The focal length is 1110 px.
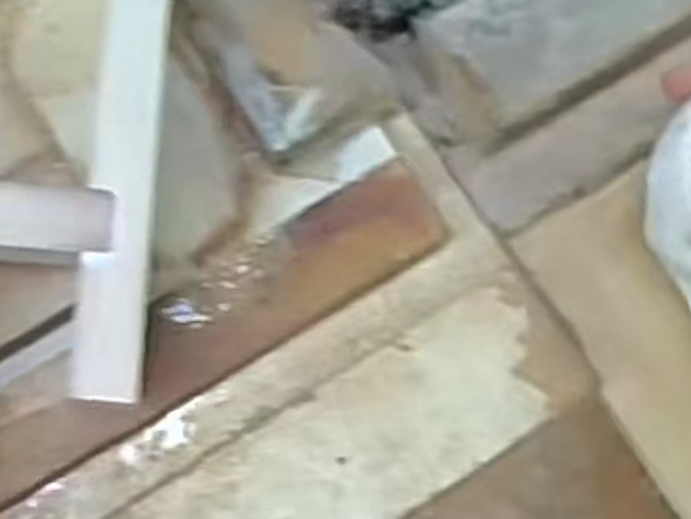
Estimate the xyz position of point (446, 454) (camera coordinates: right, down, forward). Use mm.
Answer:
(29, 59, 348)

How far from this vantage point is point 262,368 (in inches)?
13.55

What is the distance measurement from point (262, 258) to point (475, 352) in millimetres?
73

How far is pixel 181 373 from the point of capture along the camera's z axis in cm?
33.0

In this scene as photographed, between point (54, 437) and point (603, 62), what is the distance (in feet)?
0.66

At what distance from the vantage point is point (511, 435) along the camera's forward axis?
0.35m

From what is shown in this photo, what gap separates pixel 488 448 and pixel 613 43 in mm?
131

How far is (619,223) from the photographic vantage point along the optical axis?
379 mm

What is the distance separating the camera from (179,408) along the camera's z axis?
1.116 feet

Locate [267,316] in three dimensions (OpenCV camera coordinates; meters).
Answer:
(-0.024, 0.017, 0.332)

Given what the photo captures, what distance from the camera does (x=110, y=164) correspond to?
0.986ft

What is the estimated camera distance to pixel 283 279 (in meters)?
0.33

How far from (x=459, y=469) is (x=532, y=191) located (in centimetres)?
9.5

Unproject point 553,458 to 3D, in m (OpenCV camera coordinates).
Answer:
(0.066, 0.064, 0.378)

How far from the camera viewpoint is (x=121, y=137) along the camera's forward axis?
0.30 meters

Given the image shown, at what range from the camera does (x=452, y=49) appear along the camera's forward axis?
0.35m
